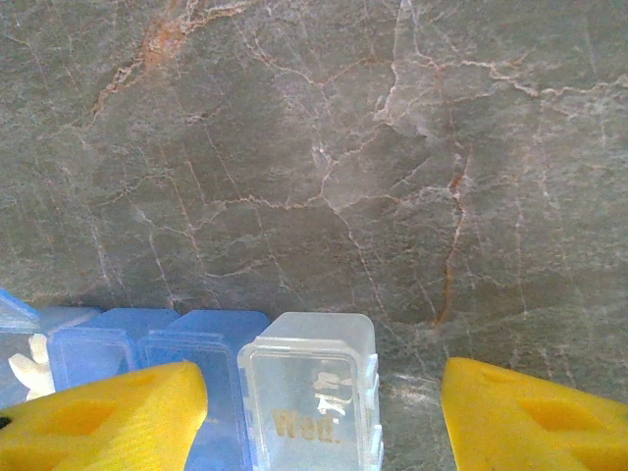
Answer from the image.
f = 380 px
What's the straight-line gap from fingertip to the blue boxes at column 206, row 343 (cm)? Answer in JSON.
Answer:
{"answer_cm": 2.8}
